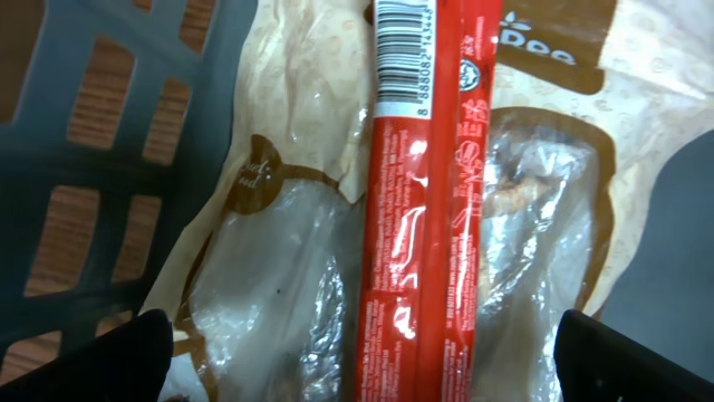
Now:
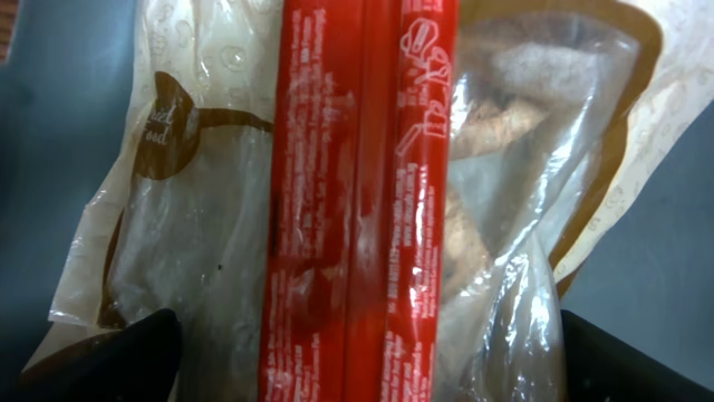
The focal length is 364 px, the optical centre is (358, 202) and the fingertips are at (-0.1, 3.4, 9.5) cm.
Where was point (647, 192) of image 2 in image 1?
[646, 247]
